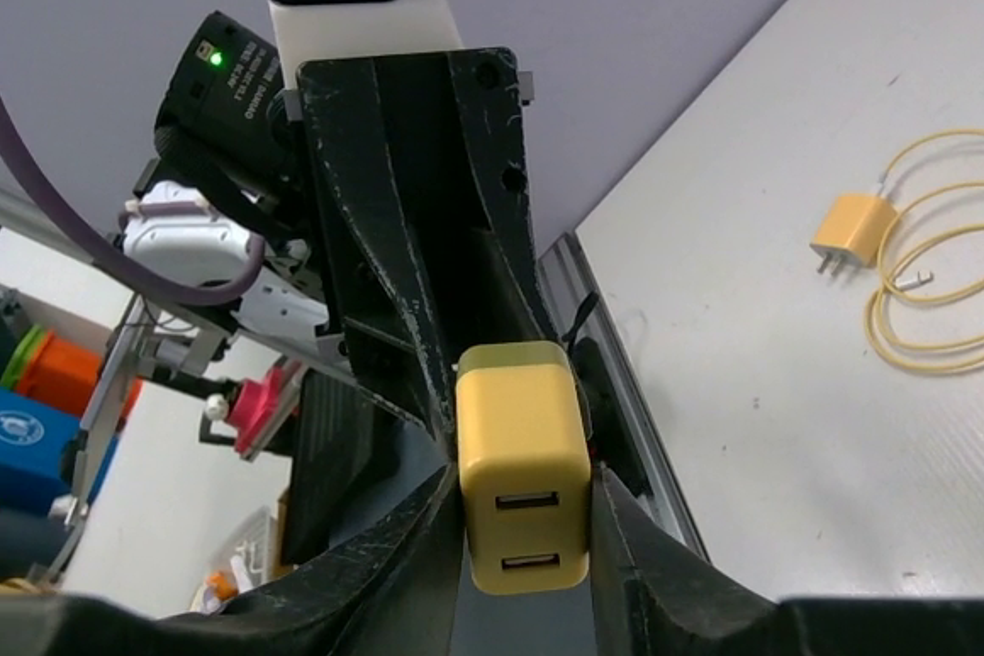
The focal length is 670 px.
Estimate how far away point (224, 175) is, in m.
0.266
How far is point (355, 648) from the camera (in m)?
0.073
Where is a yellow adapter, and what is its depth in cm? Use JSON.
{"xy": [526, 468], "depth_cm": 12.9}
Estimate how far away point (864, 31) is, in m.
0.572
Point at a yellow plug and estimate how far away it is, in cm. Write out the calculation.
Location: (859, 221)
Edges: (834, 269), (871, 193)
Apparent size = sqrt((871 - 834)^2 + (269 - 193)^2) = 85 px
True size ≈ 5.8 cm
Distance from the camera = focal length * true size / apparent size = 670 * 5.8 / 85 = 45.7 cm
